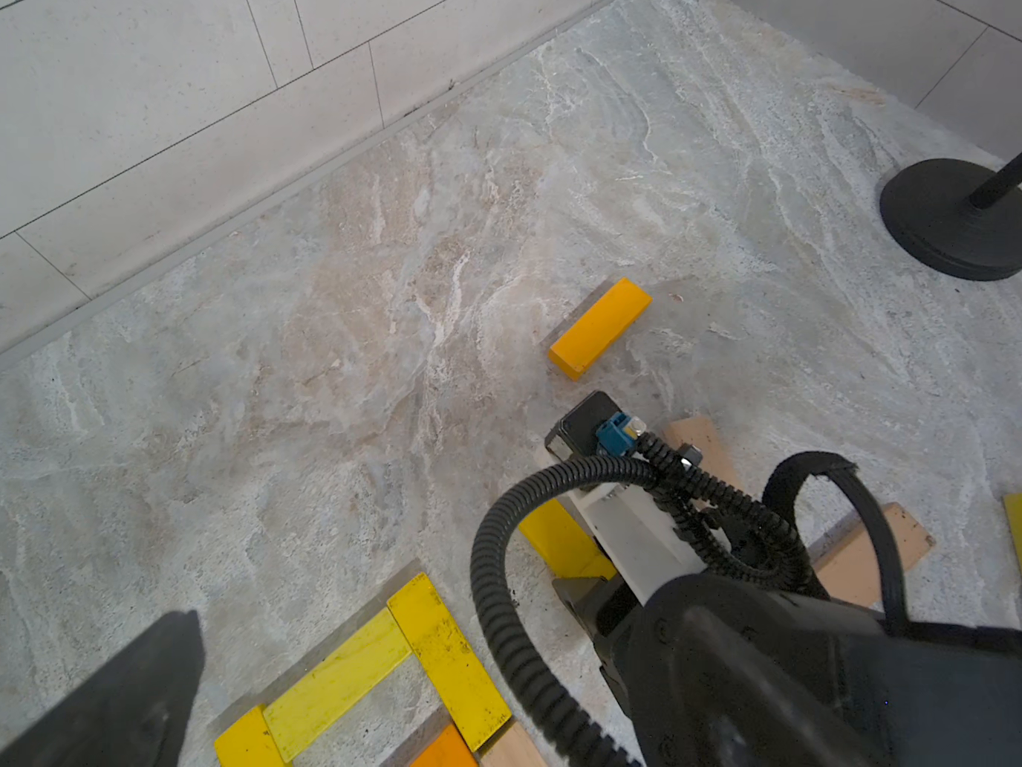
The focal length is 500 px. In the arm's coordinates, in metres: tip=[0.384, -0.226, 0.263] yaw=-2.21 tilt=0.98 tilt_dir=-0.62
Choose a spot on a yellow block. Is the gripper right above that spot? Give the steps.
Yellow block: at (624, 300)
Going straight down, the gripper lands at: (453, 637)
Gap right in the image ≈ 0.140 m
Gap up in the image ≈ 0.216 m
Image right, in the arm's axes = (cos(yaw), sin(yaw)) = (cos(-2.21), sin(-2.21)) = (-0.597, -0.803)
Image up, in the arm's axes = (-sin(yaw), cos(yaw)) = (0.803, -0.597)
Move = gap right · image right + gap up · image up = 0.140 · (-0.597, -0.803) + 0.216 · (0.803, -0.597) = (0.090, -0.241) m
New position = tip + move = (0.384, -0.226) + (0.090, -0.241) = (0.474, -0.467) m
Length of the move = √(0.090² + (-0.241)²) = 0.257 m
Lined up (within 0.02 m)? 0.257 ≥ 0.02, so no
